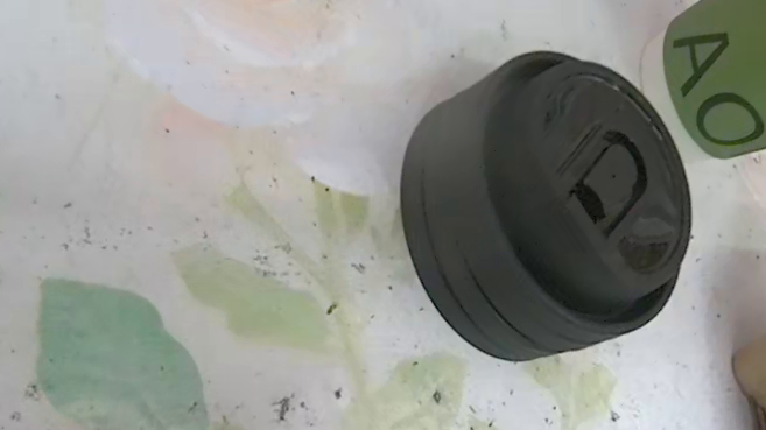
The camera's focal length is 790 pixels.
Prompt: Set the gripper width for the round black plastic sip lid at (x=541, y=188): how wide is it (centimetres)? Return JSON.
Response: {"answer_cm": 9.3}

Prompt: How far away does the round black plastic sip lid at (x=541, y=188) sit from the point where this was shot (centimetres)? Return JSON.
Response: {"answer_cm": 21.9}

